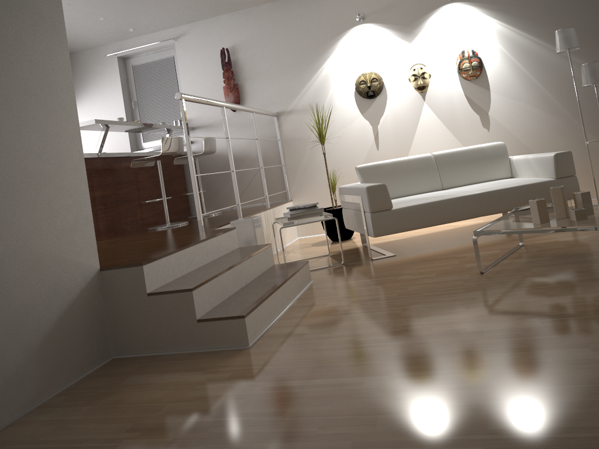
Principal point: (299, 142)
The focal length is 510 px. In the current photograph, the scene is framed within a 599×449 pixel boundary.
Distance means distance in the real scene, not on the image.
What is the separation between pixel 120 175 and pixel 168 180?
0.89 meters

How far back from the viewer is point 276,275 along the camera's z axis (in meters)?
3.22

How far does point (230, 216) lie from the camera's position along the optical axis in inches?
195

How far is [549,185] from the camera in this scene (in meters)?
4.10

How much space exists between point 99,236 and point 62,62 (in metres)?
2.40

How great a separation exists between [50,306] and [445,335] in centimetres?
172

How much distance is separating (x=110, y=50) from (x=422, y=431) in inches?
247

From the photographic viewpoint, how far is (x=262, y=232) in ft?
13.2

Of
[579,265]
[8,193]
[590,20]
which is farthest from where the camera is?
[590,20]

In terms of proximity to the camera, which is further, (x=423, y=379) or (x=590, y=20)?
(x=590, y=20)

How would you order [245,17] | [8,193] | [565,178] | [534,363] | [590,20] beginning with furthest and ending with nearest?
1. [245,17]
2. [590,20]
3. [565,178]
4. [8,193]
5. [534,363]

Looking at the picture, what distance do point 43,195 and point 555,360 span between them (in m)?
2.18

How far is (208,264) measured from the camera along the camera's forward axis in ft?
10.3

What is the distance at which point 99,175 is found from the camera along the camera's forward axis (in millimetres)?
4734

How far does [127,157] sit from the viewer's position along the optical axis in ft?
17.0

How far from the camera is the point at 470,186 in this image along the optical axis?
4.45 meters

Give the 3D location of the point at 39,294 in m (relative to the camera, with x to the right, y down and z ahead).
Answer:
(-1.13, 0.66, 2.22)

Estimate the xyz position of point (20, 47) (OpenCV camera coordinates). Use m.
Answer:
(-1.29, -0.44, 2.36)

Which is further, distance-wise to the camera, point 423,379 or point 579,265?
point 579,265

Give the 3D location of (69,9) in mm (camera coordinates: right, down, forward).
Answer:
(-2366, -1373, 5266)

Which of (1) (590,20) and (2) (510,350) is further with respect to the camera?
(1) (590,20)

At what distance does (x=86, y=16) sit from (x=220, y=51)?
1523 millimetres

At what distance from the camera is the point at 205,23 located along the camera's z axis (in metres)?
6.30
